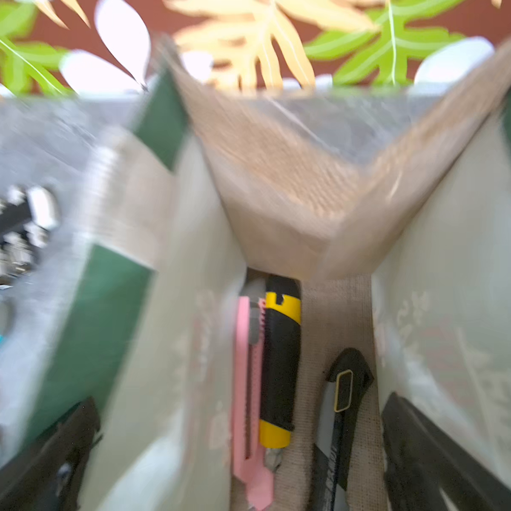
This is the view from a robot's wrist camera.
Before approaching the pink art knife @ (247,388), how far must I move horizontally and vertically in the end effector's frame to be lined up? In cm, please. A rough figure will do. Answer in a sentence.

Move the gripper 1 cm to the right and 13 cm down.

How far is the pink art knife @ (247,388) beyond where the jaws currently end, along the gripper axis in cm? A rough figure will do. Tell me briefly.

12 cm more.

